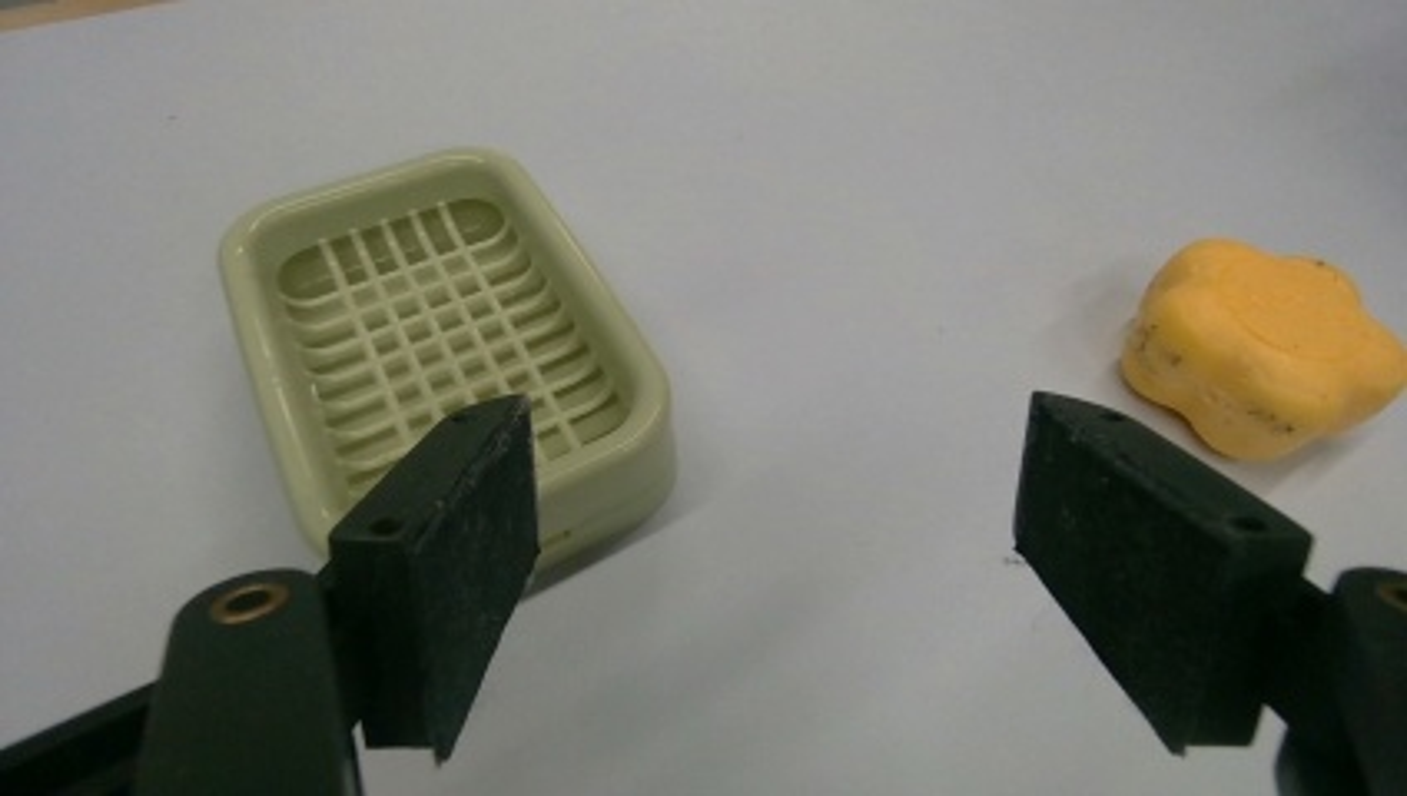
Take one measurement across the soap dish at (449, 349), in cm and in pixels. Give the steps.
Actual size ≈ 8.5 cm
Edge pixels: (271, 435), (631, 320)
Size in pixels = sqrt((631 - 271)^2 + (435 - 320)^2) = 378 px
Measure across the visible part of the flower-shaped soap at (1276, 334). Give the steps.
Actual size ≈ 6.0 cm
Edge pixels: (1199, 440), (1327, 266)
Size in pixels = sqrt((1327 - 1199)^2 + (440 - 266)^2) = 216 px
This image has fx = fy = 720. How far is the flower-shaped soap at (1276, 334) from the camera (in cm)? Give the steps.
Distance = focal length * actual size / size in pixels = 720 * 6.0 / 216 = 20.0 cm
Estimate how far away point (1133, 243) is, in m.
0.254
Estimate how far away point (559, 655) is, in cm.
16.4
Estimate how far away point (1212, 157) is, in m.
0.287
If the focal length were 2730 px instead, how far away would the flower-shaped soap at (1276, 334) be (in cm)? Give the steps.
Distance = focal length * actual size / size in pixels = 2730 * 6.0 / 216 = 75.8 cm
